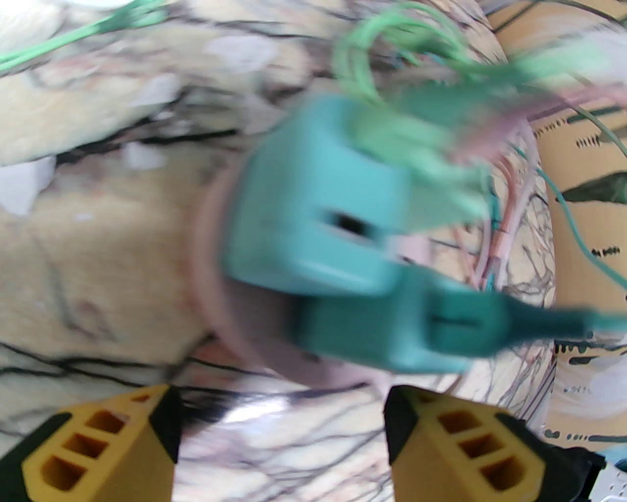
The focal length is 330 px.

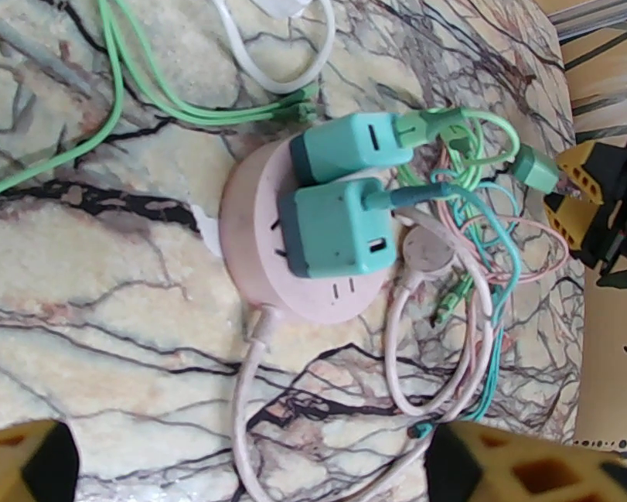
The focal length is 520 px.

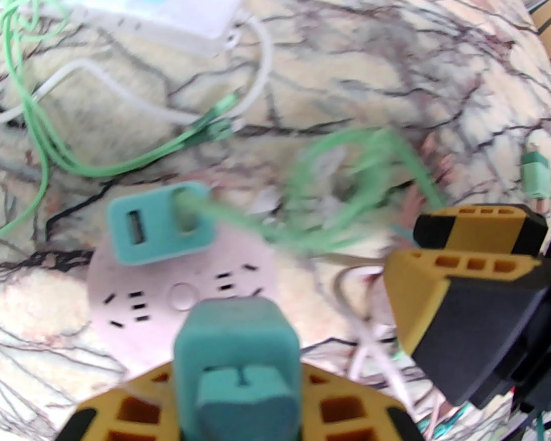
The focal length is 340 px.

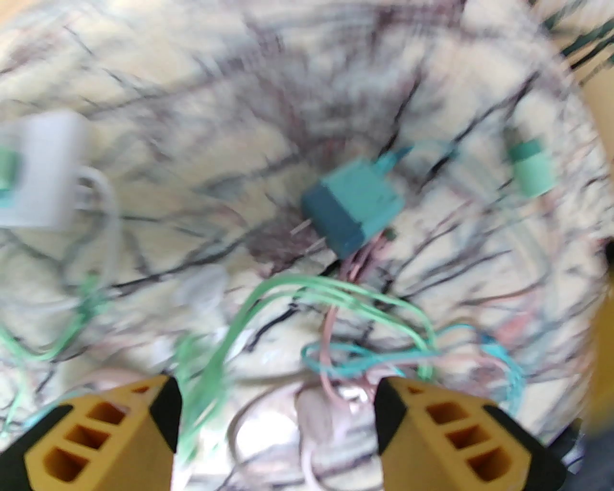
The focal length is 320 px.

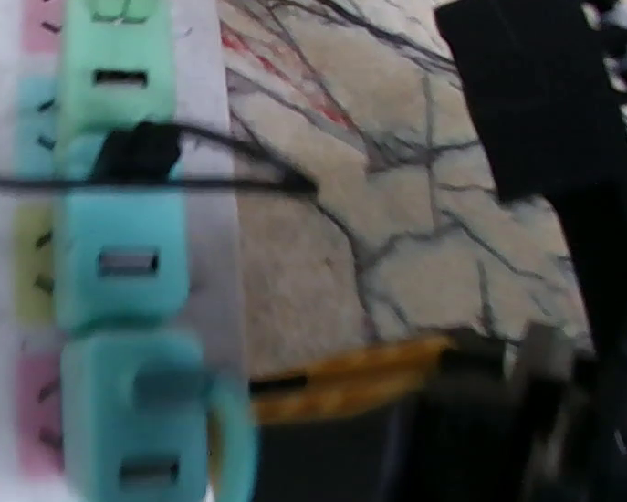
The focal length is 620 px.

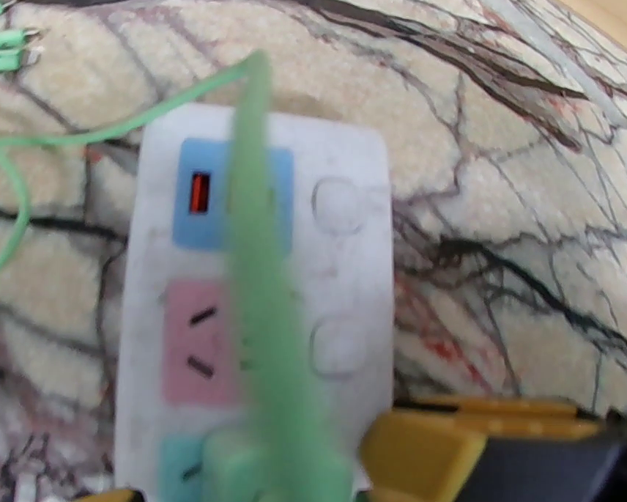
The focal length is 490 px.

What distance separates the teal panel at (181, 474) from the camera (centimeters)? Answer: Maybe 11.6 cm.
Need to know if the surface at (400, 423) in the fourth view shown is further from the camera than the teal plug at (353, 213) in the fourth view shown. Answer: no
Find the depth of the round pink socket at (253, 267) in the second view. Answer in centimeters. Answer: I'd estimate 24.0 cm.
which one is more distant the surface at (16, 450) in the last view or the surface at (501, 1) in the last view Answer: The surface at (501, 1) in the last view, by depth.
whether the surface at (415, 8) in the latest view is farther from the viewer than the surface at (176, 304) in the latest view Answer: yes
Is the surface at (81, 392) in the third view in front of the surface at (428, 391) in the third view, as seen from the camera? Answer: yes
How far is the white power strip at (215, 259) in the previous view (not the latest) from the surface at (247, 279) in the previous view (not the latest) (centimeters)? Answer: I'd say 2.9 cm.
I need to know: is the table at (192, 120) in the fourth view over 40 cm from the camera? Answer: no
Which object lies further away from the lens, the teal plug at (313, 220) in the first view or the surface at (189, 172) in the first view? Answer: The more distant is the surface at (189, 172) in the first view.
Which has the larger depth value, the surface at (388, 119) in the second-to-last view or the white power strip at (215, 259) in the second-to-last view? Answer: It's the surface at (388, 119) in the second-to-last view.
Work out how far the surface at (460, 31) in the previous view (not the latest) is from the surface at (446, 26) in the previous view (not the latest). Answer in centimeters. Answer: The distance is about 0.3 cm.
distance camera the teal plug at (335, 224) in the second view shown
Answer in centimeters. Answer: That's 21.8 cm.
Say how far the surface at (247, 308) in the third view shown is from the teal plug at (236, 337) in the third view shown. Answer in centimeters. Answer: It's about 1.5 cm.
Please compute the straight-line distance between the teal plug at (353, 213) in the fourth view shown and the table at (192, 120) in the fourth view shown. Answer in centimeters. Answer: Somewhere around 11.9 cm.
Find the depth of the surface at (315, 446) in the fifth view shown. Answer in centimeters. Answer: It's roughly 12.0 cm from the lens.
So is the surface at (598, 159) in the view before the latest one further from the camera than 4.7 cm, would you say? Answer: yes
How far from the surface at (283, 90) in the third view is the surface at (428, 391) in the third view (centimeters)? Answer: Looks like 26.5 cm.
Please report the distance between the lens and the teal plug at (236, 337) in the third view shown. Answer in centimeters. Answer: I'd say 6.5 cm.
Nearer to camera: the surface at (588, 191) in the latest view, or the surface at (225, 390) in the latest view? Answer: The closer one is the surface at (225, 390) in the latest view.
